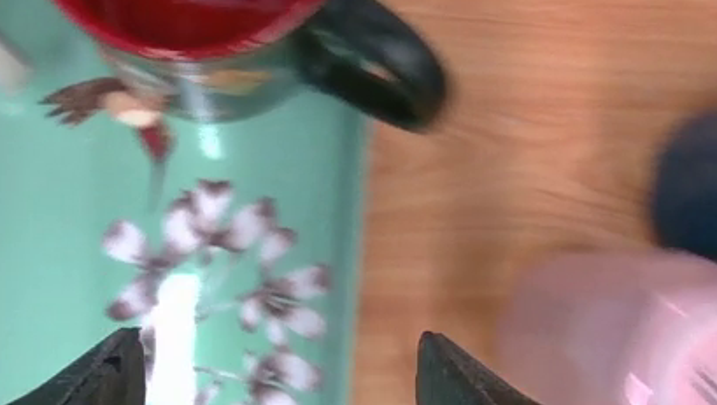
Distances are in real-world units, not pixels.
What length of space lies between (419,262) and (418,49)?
0.122 meters

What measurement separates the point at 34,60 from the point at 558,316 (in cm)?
24.1

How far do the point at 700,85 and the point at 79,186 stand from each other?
27.8 cm

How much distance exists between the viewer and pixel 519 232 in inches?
13.56

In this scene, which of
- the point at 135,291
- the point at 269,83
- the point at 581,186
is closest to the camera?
the point at 269,83

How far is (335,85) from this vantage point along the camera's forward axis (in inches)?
10.42

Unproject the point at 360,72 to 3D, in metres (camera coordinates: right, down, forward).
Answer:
(0.000, -0.041, 0.249)

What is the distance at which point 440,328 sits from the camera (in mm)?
338

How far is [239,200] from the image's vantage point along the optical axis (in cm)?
32.9

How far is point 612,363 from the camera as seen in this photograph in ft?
0.800

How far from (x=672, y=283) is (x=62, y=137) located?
246 mm

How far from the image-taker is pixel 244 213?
0.329 m

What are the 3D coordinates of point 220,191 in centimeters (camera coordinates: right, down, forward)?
(-6.1, -0.4, 32.8)

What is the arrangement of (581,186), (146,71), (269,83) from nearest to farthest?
(146,71) → (269,83) → (581,186)

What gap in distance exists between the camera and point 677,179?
0.325 m

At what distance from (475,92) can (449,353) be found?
0.233 metres

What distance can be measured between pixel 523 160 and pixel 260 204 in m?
0.118

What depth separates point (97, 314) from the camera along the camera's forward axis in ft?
1.046

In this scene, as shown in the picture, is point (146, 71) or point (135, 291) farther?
point (135, 291)

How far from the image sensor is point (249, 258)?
0.328 m

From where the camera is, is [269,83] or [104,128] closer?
[269,83]

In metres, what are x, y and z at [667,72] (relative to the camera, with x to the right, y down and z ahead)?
(0.136, -0.057, 0.355)

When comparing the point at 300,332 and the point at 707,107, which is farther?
the point at 707,107
